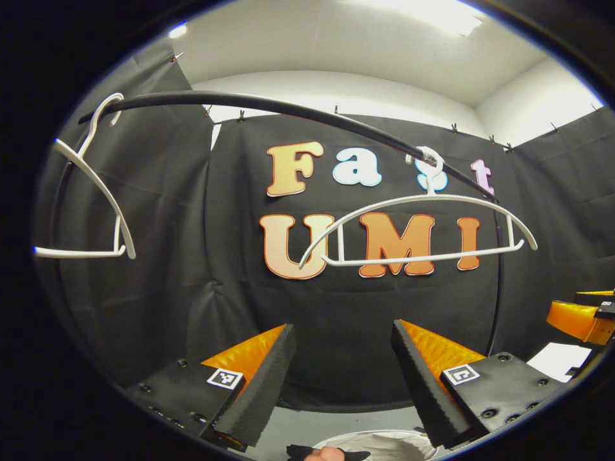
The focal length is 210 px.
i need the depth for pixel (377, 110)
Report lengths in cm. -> Roughly 112.6 cm.
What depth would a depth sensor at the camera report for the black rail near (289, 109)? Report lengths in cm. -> Maybe 16.6 cm.
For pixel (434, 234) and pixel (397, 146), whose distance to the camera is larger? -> Pixel (434, 234) is further away.
